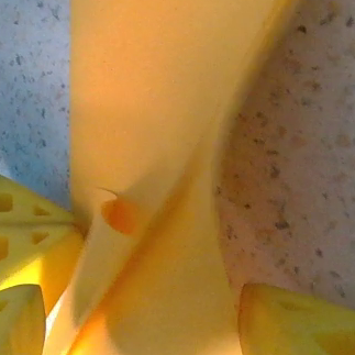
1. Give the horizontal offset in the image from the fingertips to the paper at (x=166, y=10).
Right: 0.7 cm.
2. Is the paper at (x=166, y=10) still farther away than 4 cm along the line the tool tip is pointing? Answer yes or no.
Yes.
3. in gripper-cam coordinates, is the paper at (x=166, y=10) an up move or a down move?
Up.
